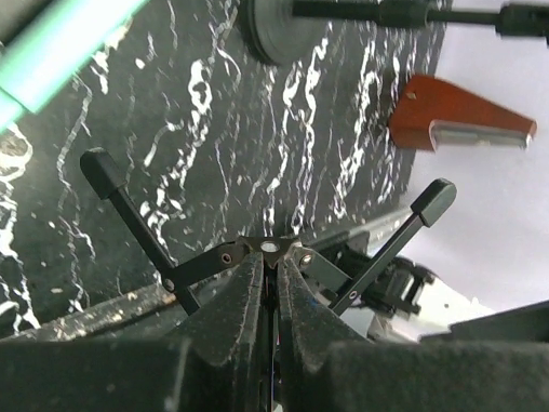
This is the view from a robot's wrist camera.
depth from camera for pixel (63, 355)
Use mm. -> 33 mm
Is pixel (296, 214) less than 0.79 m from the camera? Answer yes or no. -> Yes
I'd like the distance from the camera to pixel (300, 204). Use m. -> 0.56 m
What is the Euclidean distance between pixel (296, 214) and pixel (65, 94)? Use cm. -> 33 cm
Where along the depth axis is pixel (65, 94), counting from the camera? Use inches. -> 11 in
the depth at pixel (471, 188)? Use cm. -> 81 cm
